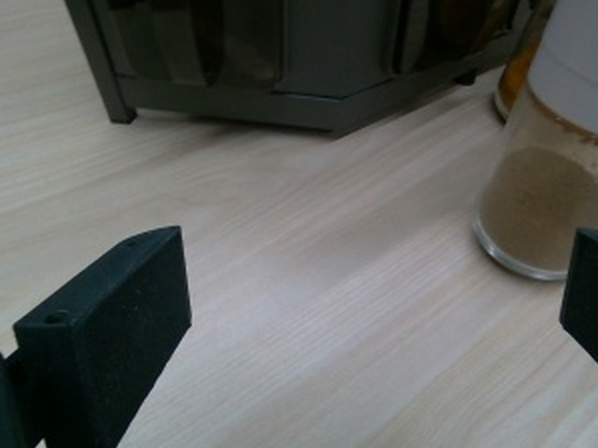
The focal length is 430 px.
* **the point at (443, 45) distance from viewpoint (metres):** 0.231
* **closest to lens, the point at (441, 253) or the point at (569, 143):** point at (569, 143)
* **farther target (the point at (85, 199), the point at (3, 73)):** point at (3, 73)
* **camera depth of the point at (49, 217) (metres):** 0.195
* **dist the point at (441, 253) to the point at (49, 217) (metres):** 0.169
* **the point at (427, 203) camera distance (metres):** 0.205
